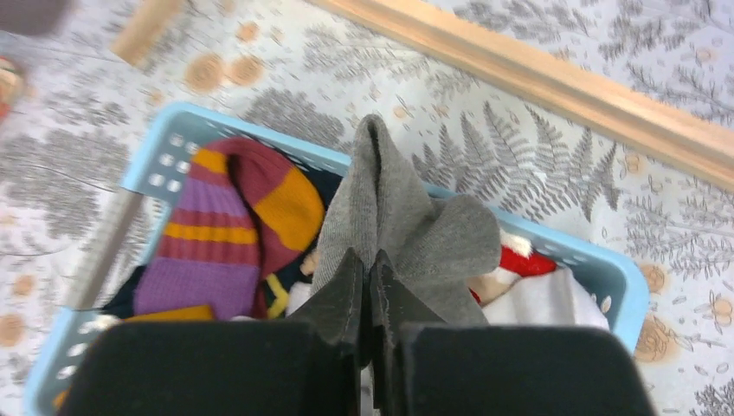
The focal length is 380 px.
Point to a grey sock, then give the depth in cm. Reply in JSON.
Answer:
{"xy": [415, 225], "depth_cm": 16.5}

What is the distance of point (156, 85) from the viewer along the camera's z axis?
0.346m

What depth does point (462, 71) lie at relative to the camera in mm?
296

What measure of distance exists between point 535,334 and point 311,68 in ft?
1.063

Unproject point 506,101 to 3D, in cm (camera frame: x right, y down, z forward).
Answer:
(10.4, -8.4, 28.6)

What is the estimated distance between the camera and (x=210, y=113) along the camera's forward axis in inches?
9.11

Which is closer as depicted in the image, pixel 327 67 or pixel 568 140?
pixel 568 140

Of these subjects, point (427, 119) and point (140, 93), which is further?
point (140, 93)

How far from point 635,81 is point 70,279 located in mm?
487

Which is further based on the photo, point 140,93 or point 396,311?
point 140,93

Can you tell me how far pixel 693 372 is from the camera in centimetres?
23.4

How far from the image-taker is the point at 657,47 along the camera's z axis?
274mm

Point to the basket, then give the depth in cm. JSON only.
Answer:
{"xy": [624, 290], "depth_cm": 17.5}

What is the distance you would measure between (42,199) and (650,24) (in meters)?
0.536

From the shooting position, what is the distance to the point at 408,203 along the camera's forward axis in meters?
0.163

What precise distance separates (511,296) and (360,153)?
12.2cm

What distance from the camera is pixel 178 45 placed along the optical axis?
0.350m

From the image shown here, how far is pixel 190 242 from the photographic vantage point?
0.245 metres

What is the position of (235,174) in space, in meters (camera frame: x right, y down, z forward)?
(-0.083, -0.023, 0.230)
